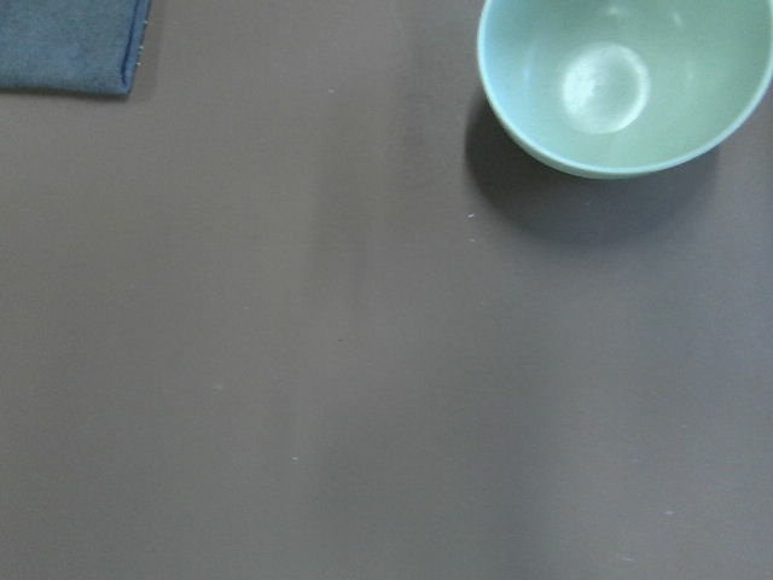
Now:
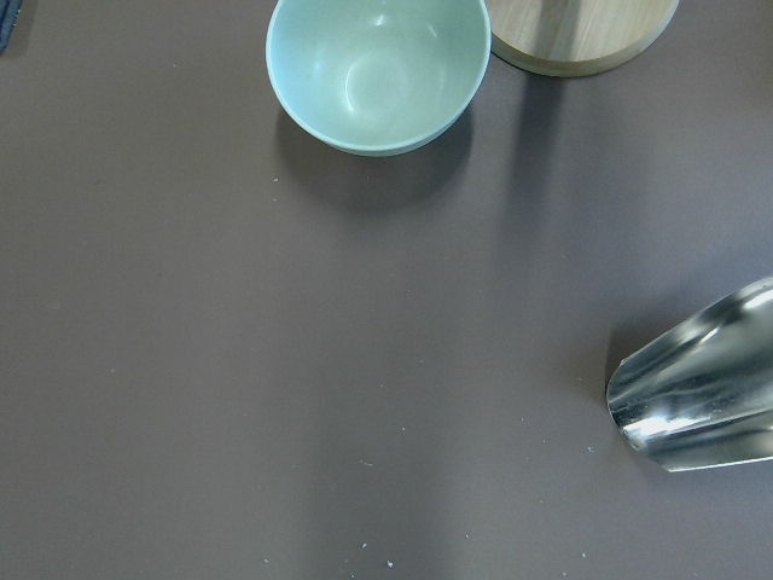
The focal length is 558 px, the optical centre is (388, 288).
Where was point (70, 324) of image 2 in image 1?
[233, 404]
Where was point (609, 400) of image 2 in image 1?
out of view
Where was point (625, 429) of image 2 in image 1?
out of view
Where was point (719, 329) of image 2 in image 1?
out of view
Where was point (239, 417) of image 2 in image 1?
[448, 506]
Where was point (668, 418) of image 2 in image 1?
out of view
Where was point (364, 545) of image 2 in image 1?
out of view
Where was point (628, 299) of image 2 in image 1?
out of view
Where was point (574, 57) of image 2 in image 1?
out of view
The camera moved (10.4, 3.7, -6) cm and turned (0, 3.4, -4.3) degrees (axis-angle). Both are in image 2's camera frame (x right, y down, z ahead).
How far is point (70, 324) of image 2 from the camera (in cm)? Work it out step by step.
In image 1: (233, 404)
Lens distortion: small
With the camera's turn undone = (233, 404) rotated by (0, -3.4, 4.3) degrees = (188, 393)
Disparity in x = 188 - 70 = 118 px
Pixels from centre = 188 - 388 = -200 px
Depth = (focal length * move right - pixels from centre * move ahead) / disparity = (558 * 10.4 - (-200) * (-6)) / 118 = (5803.2 - 1200) / 118 = 4603.2 / 118 = 39.0 cm
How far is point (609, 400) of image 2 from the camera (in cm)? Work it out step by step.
In image 1: out of view, so can't triangulate
Depth ≈ 33.7 cm
